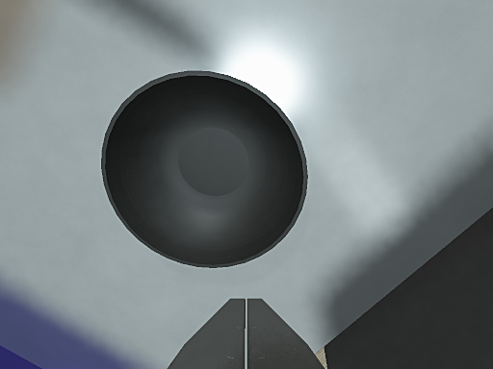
* **fingers to pixel [137, 14] forward along the approach axis (centimetres):** 17.3
* **up-down alignment to pixel [137, 14], tool frame (centimetres):** up: 12.2
* **Image up/down needed from the gripper axis for pixel [250, 105]:** up
* **jaw alignment to the bowl @ [204, 169] (centimetres):** left: 3.6 and up: 0.2
* **offset from gripper axis to pixel [6, 145] (centimetres):** left: 21.6 and up: 1.8
* **pixel [137, 14] side-to-side offset from the jaws (centimetres):** left: 8.2
* **the bowl @ [204, 169] forward offset from the gripper tips along the approach axis (centimetres):** 16.3
